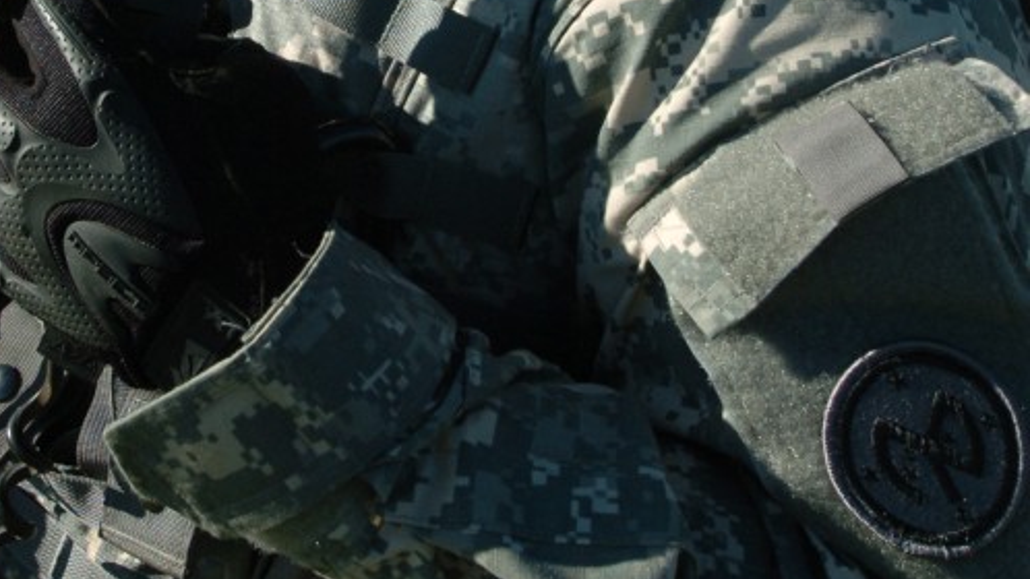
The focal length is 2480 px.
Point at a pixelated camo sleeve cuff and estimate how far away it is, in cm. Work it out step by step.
Location: (296, 400)
Edge pixels: (147, 499), (433, 300)
Span in the image = √((433 − 147)² + (499 − 300)²) = 348 px
Real span ≈ 12.3 cm
Depth = focal length × real span / span in the image = 2480 × 12.3 / 348 = 87.7 cm
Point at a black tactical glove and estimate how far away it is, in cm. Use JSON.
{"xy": [135, 178], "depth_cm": 89.5}
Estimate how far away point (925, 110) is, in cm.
85.7
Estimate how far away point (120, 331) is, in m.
0.910
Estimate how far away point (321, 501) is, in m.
0.875
